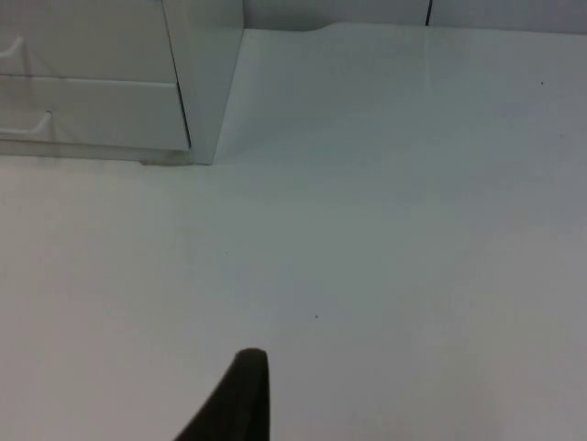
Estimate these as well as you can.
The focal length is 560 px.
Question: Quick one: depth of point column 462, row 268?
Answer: 46.9 centimetres.

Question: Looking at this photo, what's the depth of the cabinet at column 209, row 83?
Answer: 52.3 centimetres.

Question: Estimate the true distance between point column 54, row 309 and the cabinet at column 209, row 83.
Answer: 24.2 centimetres.

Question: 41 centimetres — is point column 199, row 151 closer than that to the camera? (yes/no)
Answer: No.

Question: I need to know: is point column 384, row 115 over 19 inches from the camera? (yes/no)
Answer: Yes.

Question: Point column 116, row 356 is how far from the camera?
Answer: 42.1 centimetres.

